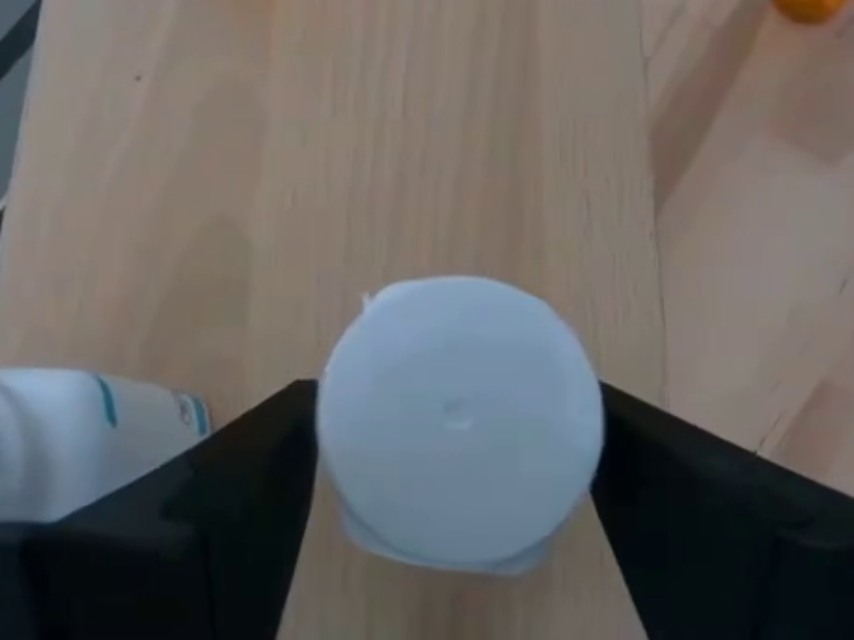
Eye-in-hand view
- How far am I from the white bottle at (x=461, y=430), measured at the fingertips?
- ~3.0 cm.
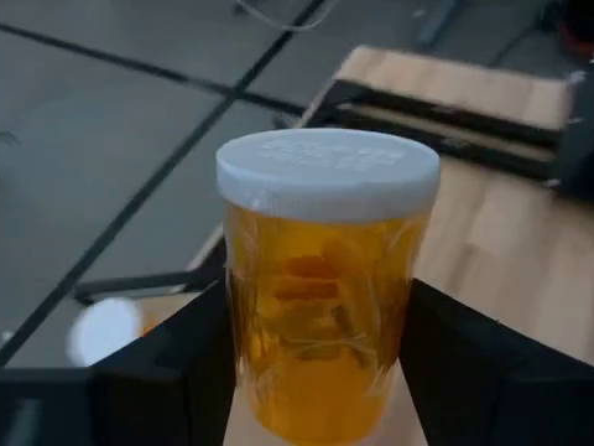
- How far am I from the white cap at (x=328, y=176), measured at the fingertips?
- ~4.9 cm.
